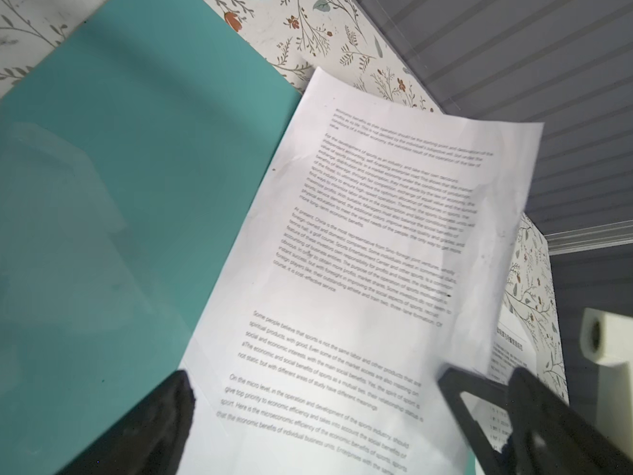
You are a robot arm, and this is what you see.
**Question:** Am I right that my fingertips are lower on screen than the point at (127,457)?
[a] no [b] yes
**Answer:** [a]

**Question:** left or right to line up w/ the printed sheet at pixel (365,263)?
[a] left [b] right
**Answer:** [b]

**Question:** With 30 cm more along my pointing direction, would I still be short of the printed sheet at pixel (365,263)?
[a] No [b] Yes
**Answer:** [a]

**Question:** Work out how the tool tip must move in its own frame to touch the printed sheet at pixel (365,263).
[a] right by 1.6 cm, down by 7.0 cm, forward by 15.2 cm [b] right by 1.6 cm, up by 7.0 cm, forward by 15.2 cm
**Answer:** [a]

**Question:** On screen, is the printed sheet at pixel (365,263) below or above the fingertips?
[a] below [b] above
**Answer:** [b]

